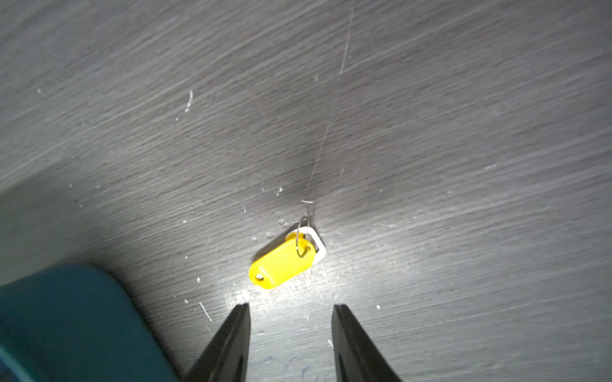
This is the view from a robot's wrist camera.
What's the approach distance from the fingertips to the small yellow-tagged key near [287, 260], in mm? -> 38 millimetres or so.
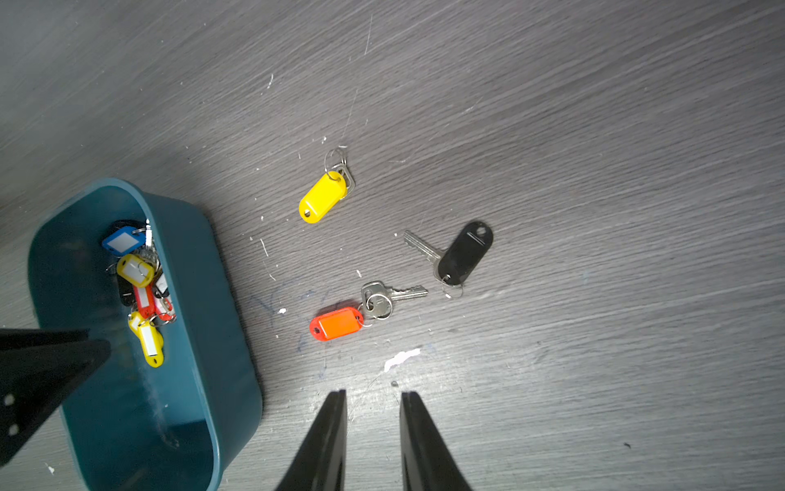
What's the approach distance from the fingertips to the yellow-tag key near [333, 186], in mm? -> 157 millimetres or so.
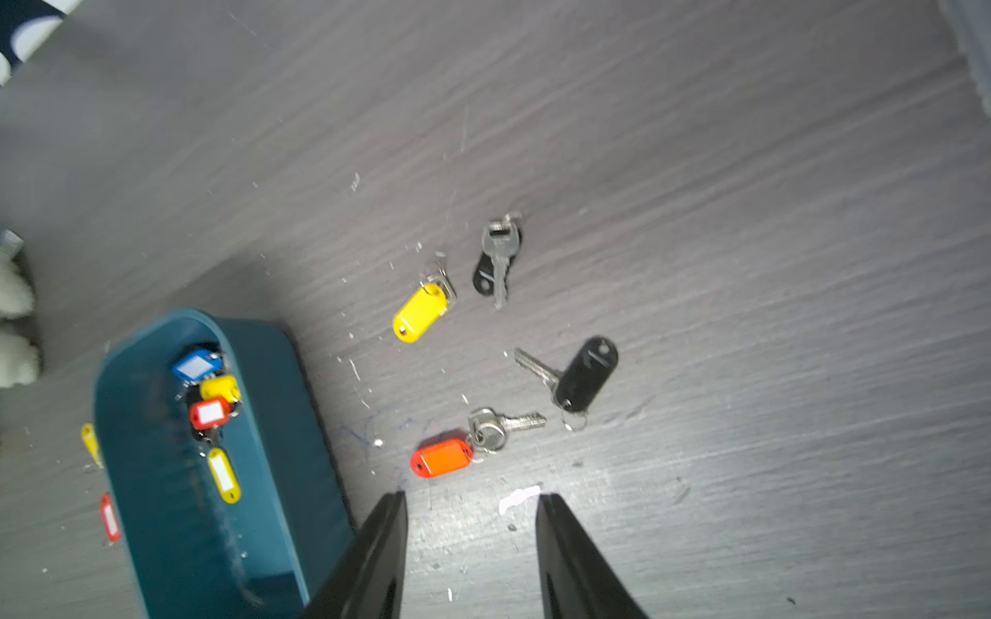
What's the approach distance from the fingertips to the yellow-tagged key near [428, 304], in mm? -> 162 millimetres or so.
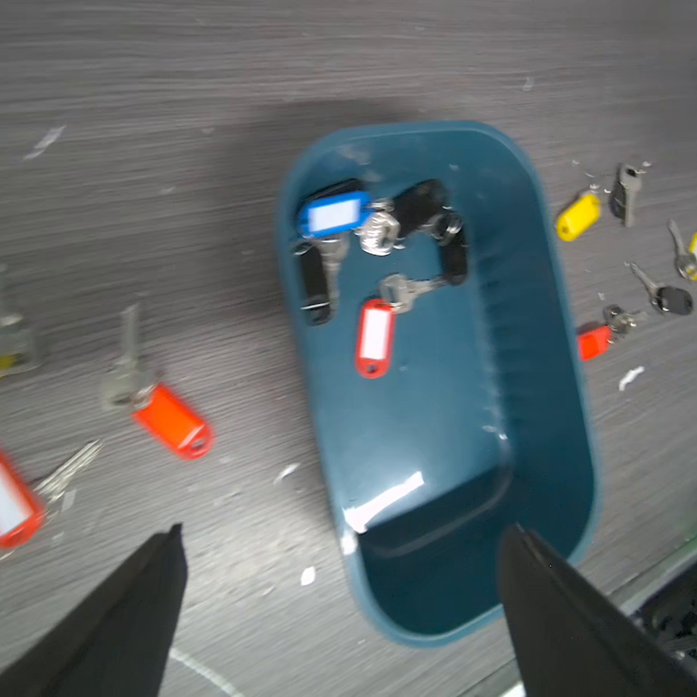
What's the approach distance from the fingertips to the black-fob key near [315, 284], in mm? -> 160 millimetres or so.
